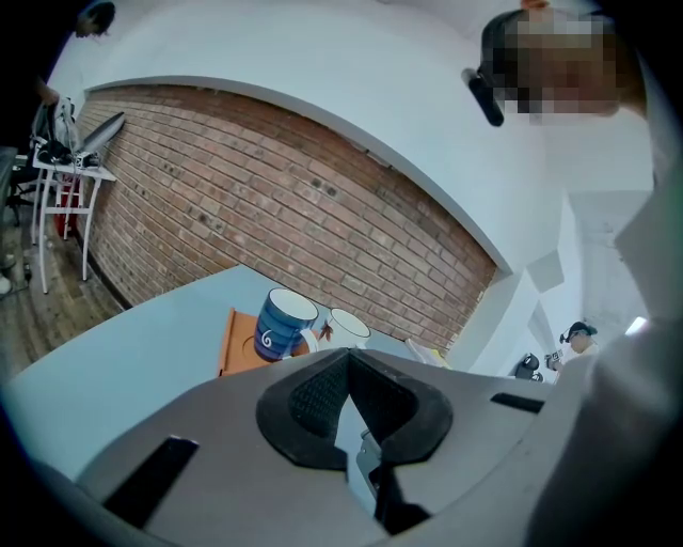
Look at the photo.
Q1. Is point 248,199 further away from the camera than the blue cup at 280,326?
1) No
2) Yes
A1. 2)

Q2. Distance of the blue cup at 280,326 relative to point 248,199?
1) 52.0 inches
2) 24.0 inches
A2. 2)

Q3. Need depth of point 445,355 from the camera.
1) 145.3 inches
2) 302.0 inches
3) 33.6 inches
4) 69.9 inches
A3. 3)

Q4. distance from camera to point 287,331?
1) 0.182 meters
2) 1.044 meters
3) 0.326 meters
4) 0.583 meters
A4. 1)

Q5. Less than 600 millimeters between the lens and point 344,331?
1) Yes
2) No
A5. 1)

